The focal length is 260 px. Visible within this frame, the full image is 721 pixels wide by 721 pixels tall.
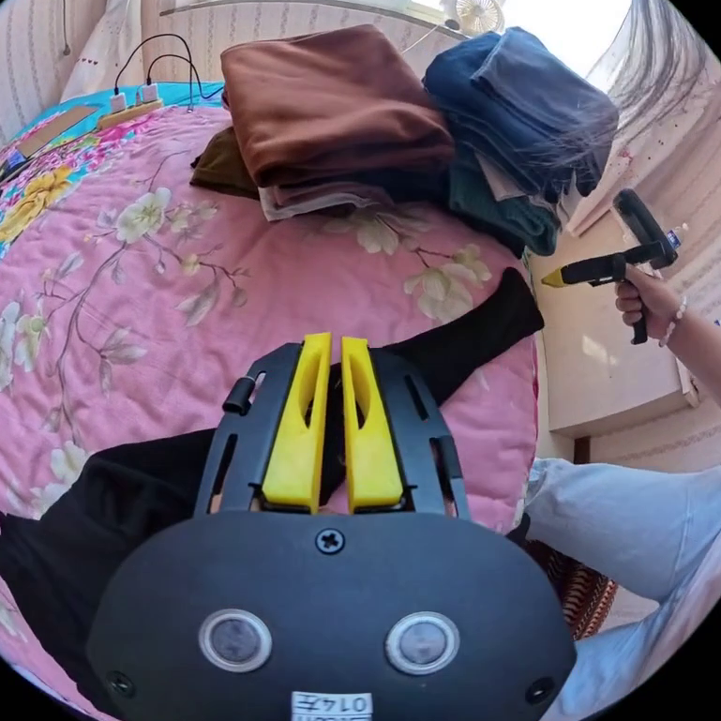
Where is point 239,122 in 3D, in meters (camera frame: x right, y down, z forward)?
(-0.146, -0.291, 0.218)

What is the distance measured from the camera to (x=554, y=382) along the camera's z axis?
126.6 cm

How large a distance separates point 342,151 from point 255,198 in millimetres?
197

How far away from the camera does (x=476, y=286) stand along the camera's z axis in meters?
0.412

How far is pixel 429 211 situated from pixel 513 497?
50.2cm

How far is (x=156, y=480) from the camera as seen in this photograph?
194 mm

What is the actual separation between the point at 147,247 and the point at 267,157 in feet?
0.763

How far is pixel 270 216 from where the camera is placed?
1.160 feet

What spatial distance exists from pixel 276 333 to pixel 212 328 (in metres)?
0.080

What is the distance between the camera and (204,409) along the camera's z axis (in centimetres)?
25.6

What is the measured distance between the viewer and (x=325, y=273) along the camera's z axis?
0.349 metres

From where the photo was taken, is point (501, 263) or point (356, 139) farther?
point (501, 263)

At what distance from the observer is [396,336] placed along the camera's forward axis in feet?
1.128

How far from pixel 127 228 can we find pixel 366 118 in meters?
0.392

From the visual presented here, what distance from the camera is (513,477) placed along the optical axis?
31.9 centimetres

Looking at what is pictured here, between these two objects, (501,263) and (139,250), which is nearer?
(139,250)

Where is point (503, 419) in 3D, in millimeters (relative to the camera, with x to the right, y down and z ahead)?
(198, 84, 336)

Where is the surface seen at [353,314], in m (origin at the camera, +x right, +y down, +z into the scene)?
(-0.008, -0.059, 0.339)

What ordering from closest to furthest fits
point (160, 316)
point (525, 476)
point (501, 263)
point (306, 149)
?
1. point (306, 149)
2. point (160, 316)
3. point (525, 476)
4. point (501, 263)

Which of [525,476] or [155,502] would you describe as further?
[525,476]

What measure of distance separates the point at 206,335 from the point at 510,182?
19.96 inches

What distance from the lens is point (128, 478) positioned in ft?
0.590

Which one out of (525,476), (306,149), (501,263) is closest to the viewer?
(306,149)
